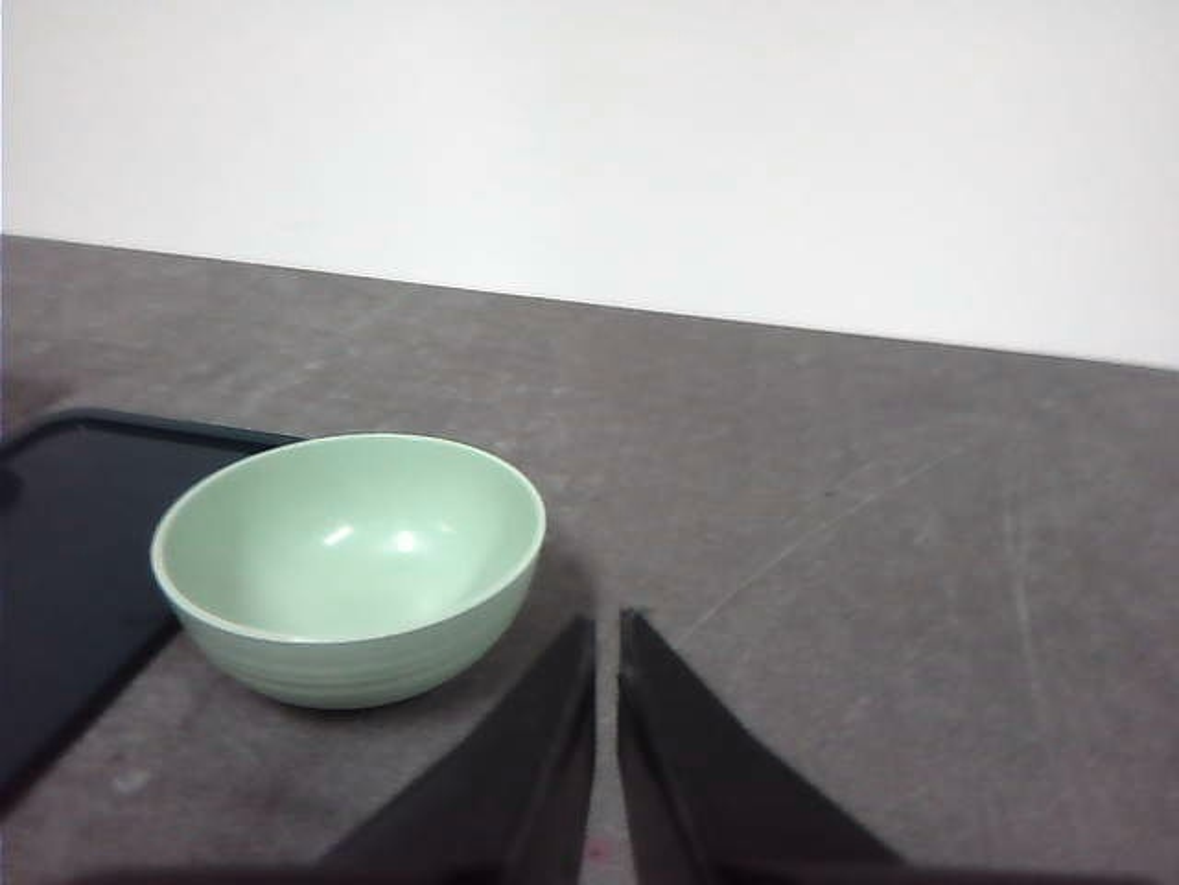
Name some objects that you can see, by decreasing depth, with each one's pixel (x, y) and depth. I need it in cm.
- black tray: [83, 493], 40.2 cm
- light green bowl: [367, 568], 36.9 cm

